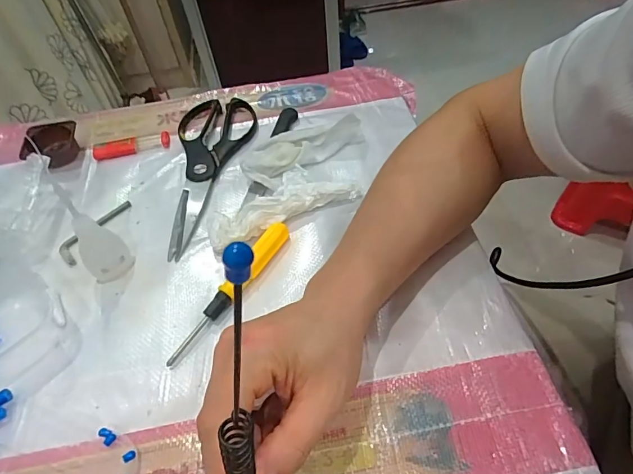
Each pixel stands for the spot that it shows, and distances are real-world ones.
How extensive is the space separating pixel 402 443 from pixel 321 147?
29.0cm

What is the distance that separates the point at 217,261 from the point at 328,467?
0.19 meters

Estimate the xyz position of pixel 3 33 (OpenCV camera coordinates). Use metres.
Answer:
(-0.783, -0.510, 1.056)

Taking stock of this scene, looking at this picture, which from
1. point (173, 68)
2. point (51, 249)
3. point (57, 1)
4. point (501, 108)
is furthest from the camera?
point (173, 68)

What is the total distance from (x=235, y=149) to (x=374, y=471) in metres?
0.34

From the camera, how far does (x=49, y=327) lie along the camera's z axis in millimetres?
344

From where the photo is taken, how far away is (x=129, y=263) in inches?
14.72

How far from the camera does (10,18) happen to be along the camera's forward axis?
110.3 centimetres

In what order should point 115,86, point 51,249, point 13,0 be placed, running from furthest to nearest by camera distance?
point 115,86
point 13,0
point 51,249

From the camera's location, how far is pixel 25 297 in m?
0.36

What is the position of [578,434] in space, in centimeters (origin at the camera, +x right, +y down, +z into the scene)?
(16.6, 12.6, 26.8)

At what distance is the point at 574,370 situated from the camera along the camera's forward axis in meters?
0.44

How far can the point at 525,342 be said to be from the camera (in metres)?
0.30

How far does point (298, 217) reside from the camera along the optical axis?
15.31 inches

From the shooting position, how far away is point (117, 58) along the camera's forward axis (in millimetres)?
1783

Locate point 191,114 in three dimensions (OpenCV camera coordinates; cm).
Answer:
(-14.8, -14.5, 50.0)

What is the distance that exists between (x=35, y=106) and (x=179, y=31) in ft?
2.88

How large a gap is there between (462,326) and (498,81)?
0.680 feet

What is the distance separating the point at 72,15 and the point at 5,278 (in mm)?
1427

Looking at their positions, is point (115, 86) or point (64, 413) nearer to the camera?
point (64, 413)

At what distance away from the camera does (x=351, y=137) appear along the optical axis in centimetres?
45.2

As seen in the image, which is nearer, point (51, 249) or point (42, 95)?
point (51, 249)
